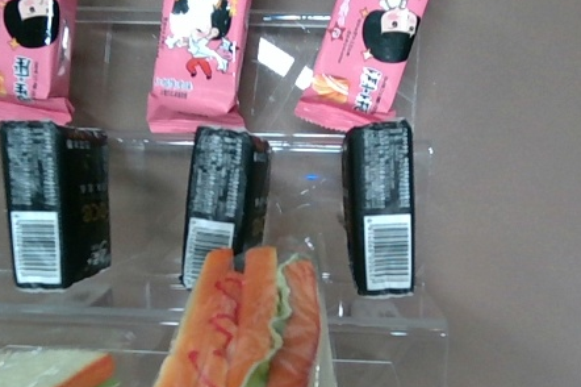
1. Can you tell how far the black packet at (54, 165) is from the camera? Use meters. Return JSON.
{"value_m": 0.216}
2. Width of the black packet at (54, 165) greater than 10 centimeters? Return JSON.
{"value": false}
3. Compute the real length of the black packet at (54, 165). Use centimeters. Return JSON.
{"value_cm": 7.2}
